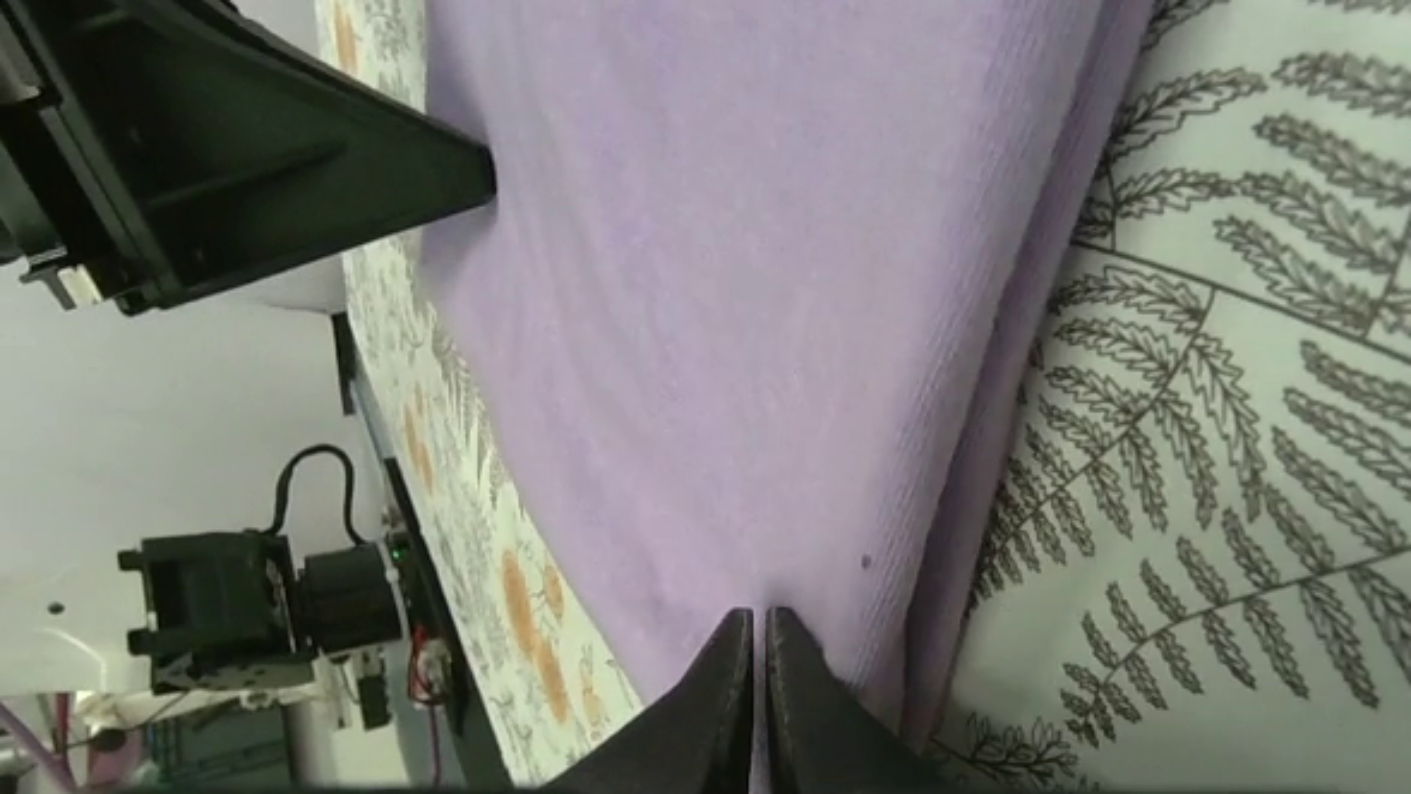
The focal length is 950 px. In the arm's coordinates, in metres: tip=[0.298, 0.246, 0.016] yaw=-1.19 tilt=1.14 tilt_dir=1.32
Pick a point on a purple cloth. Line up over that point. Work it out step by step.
Purple cloth: pixel (797, 145)
Spot straight below the gripper: (781, 620)
Offset right in the image ≈ 0.009 m
Offset up in the image ≈ 0.071 m
Image right, in the arm's axes = (cos(yaw), sin(yaw)) = (cos(-1.19), sin(-1.19)) = (0.372, -0.928)
Image up, in the arm's axes = (-sin(yaw), cos(yaw)) = (0.928, 0.372)
Move = offset right × image right + offset up × image up = 0.009 × (0.372, -0.928) + 0.071 × (0.928, 0.372) = (0.069, 0.018) m
Target = tip + move = (0.298, 0.246) + (0.069, 0.018) = (0.367, 0.264) m
Distance to move = √(0.069² + 0.018²) = 0.071 m
Already lined up (within 0.02 m)? 0.071 ≥ 0.02, so no
